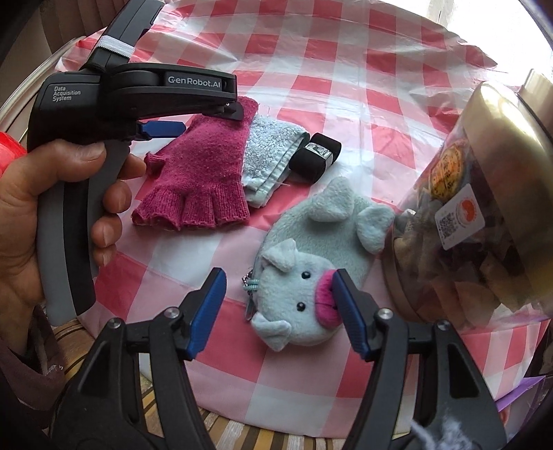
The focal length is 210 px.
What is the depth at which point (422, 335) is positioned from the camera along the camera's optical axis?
6.3 cm

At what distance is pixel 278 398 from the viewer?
0.106 meters

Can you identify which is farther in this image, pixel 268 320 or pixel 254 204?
pixel 254 204

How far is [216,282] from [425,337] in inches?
4.07

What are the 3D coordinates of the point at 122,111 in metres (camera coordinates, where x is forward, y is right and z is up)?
(0.081, -0.084, 0.056)

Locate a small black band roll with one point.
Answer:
(316, 152)

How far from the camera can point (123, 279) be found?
0.464 feet

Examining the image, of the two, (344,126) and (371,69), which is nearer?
(344,126)

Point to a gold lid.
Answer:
[513,173]

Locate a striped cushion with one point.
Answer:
(242, 436)

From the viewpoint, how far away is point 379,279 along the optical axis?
0.145 metres

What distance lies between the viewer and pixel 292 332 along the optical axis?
0.107 meters

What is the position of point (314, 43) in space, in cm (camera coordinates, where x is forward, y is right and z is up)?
(29.7, 6.5, 32.0)

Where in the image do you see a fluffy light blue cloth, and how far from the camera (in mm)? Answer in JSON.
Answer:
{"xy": [269, 152], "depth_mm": 171}

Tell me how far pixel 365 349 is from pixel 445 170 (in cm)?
9.1

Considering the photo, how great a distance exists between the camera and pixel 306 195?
176 mm

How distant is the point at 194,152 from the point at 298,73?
236mm

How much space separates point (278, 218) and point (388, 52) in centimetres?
37.9

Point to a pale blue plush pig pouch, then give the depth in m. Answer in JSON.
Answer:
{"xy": [304, 242], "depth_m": 0.144}

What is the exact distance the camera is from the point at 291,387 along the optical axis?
11.0cm

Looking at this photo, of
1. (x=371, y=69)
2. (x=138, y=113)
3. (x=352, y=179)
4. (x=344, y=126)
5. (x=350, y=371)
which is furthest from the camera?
(x=371, y=69)

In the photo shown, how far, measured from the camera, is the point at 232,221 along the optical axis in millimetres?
156

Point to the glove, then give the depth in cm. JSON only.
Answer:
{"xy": [200, 166], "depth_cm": 16.9}
